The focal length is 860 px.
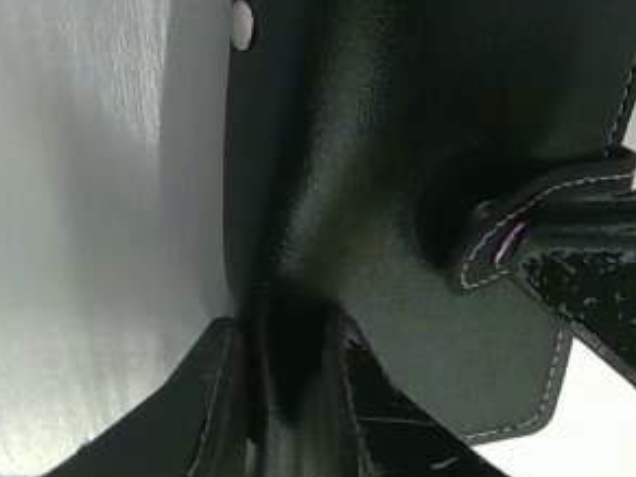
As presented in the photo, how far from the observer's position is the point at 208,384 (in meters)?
0.108

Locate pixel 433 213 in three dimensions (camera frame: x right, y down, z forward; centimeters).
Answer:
(1.9, -0.4, 14.0)

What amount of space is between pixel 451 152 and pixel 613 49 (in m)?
0.032

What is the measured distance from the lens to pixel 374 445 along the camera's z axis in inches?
3.50

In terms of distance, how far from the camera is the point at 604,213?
0.450 feet

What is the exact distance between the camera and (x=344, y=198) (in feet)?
0.428

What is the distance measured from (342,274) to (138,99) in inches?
1.67

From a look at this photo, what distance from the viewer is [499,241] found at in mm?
148

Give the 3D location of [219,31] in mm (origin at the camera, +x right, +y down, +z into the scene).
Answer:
(-15, -31, 127)

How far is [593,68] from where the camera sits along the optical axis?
0.457 feet

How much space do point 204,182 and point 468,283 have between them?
5.0 cm

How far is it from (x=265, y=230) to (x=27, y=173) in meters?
0.036

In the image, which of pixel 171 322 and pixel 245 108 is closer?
pixel 245 108

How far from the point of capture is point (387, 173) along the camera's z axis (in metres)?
0.132

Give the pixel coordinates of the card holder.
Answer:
(444, 75)

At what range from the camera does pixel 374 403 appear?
0.102 m

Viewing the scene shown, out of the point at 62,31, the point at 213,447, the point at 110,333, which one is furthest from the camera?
the point at 110,333

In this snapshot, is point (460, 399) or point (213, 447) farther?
point (460, 399)
